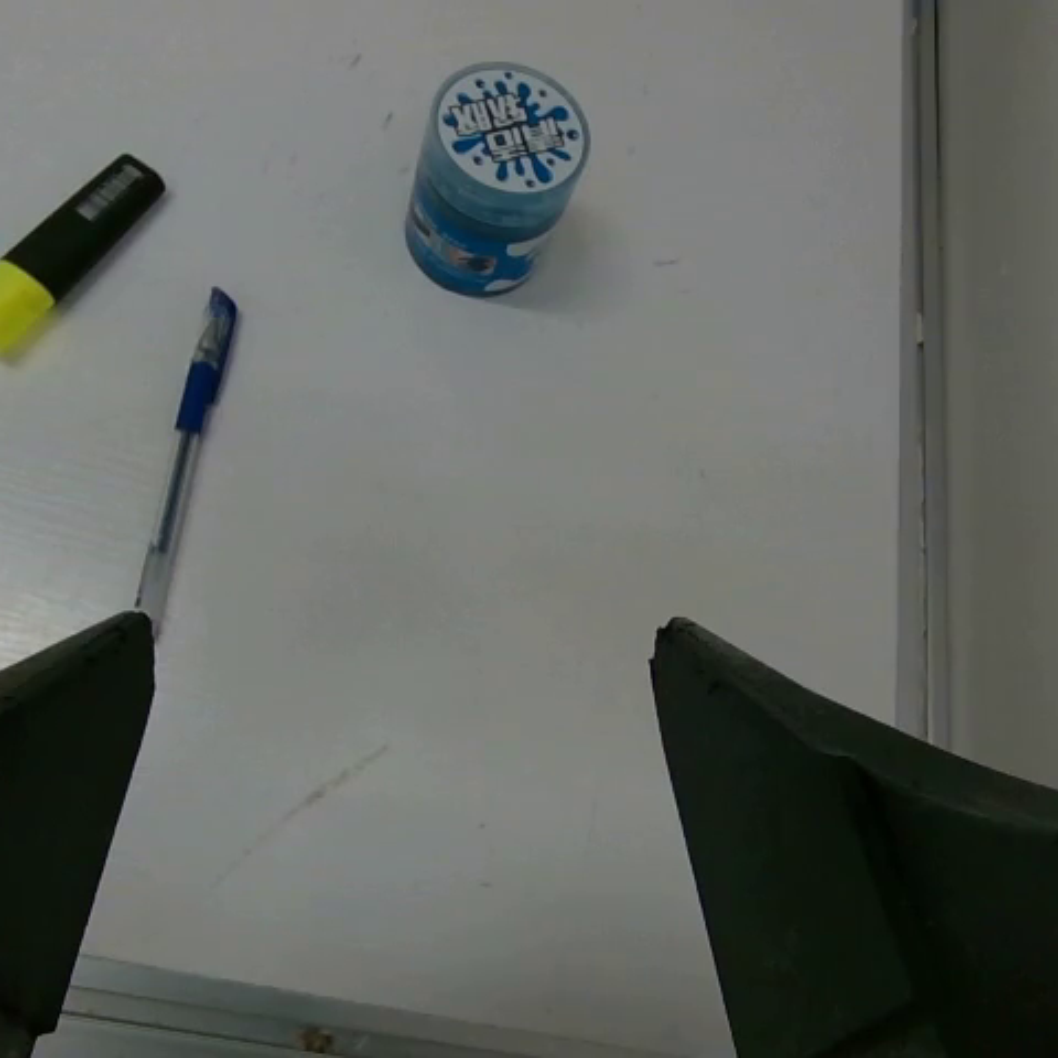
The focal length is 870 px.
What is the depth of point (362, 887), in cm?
31.0
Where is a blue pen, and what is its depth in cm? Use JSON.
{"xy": [221, 318], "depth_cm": 35.6}
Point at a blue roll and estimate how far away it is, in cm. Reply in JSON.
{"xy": [505, 148], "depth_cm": 32.6}
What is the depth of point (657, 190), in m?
0.42
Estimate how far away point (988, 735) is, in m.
0.39
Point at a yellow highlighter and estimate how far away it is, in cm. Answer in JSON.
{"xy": [65, 247], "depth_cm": 34.5}
